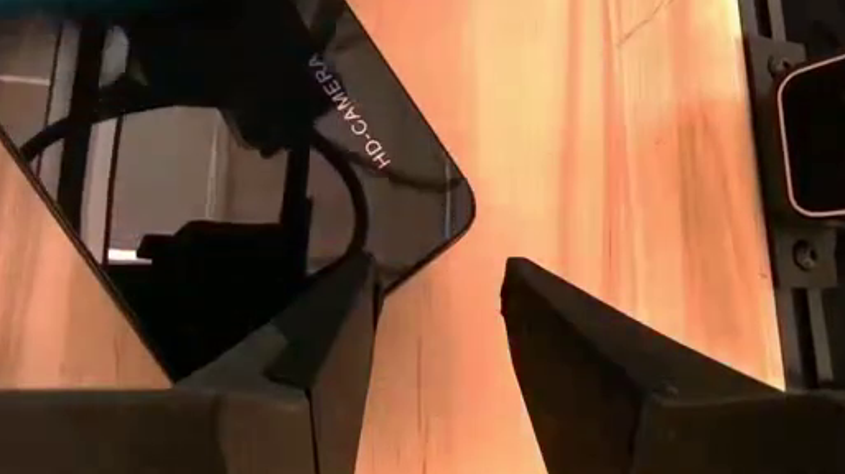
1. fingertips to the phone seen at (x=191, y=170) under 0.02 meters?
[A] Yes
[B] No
[B] No
